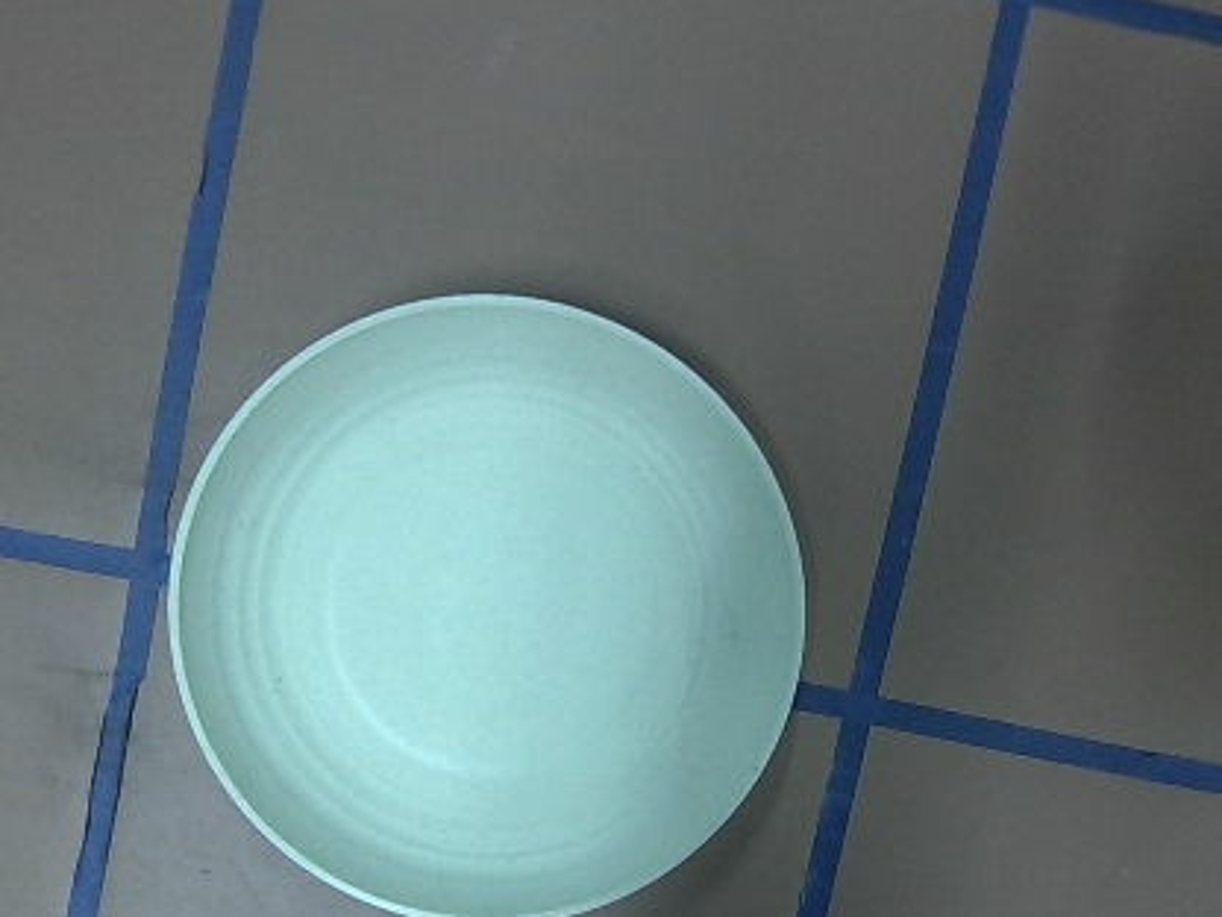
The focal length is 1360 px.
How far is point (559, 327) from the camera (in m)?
0.428
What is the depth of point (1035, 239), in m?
0.447
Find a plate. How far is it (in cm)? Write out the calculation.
Pixel: (489, 598)
Edge pixels: (262, 386), (709, 833)
Apparent size = sqrt((709 - 262)**2 + (833 - 386)**2) = 632 px
True size ~ 20.1 cm
Distance = focal length * true size / apparent size = 1360 * 20.1 / 632 = 43.3 cm
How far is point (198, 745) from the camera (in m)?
0.459
